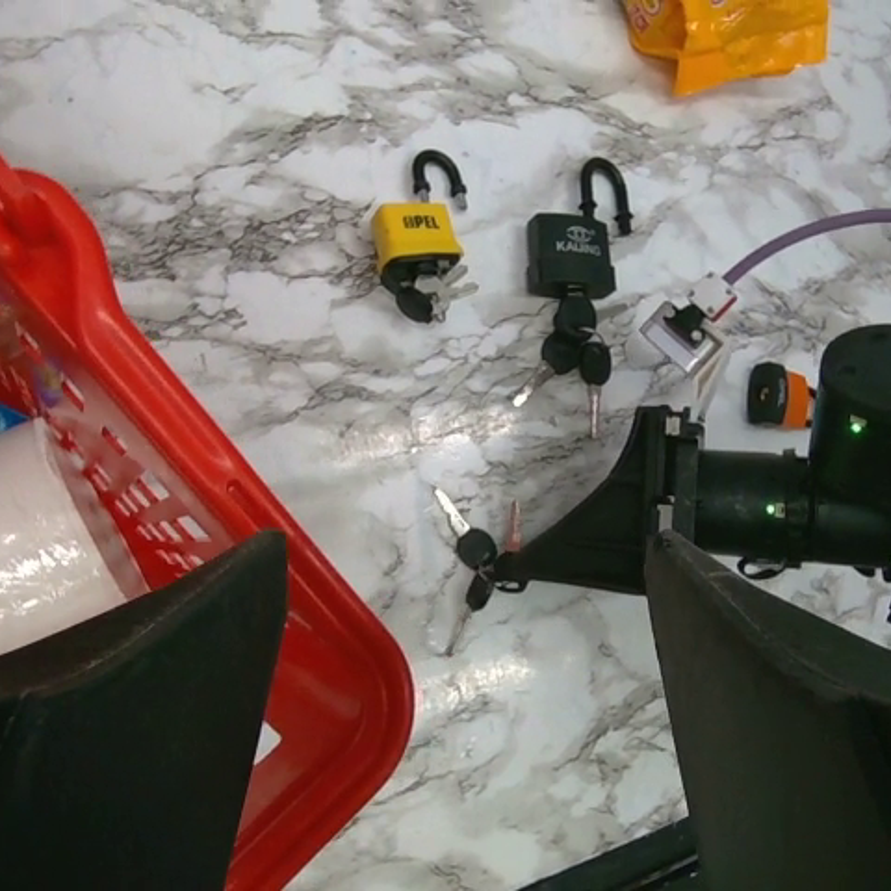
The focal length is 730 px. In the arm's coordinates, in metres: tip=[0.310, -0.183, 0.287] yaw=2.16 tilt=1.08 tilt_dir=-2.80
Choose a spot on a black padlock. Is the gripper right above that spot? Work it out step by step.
Black padlock: pixel (570, 264)
Where the gripper would land: (276, 558)
Gap right in the picture: about 0.166 m
Gap up in the picture: about 0.184 m
Picture right, in the arm's axes = (cos(yaw), sin(yaw)) = (cos(2.16), sin(2.16)) = (-0.556, 0.831)
Picture up, in the arm's axes = (-sin(yaw), cos(yaw)) = (-0.831, -0.556)
Move = gap right * picture right + gap up * picture up = 0.166 * (-0.556, 0.831) + 0.184 * (-0.831, -0.556) = (-0.245, 0.036) m
Goal = tip + move = (0.310, -0.183) + (-0.245, 0.036) = (0.065, -0.147) m
Distance to move = sqrt((-0.245)^2 + 0.036^2) = 0.248 m
Lined up (within 0.02 m)? 0.248 >= 0.02, so no
